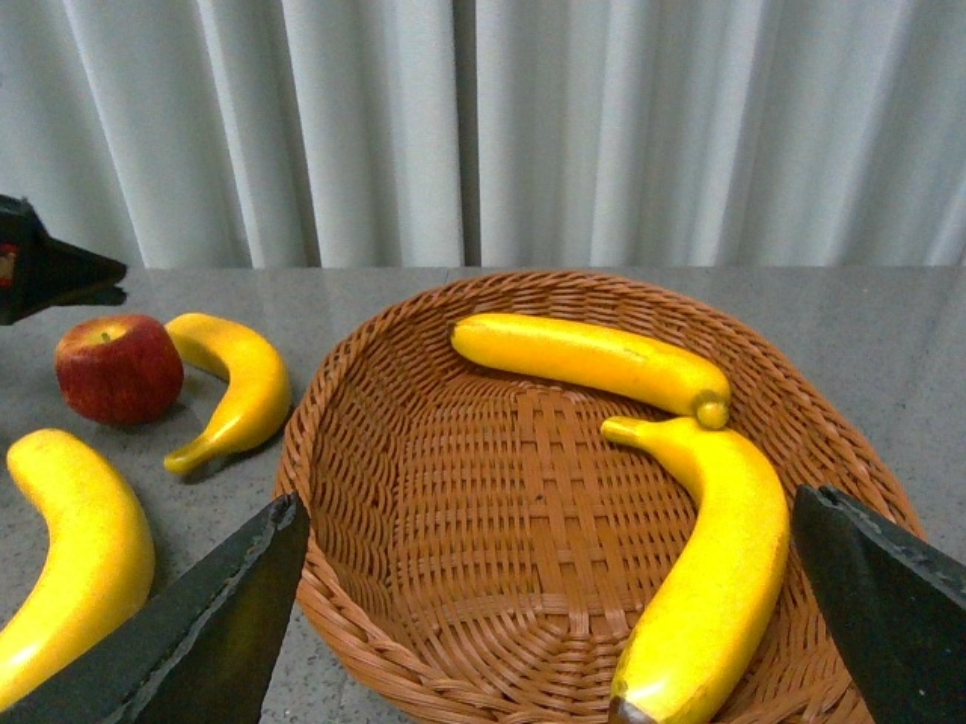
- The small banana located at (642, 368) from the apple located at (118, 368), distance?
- 12.3 inches
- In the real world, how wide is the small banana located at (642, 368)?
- 1.6 inches
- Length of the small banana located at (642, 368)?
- 6.9 inches
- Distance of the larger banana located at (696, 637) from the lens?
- 7.7 inches
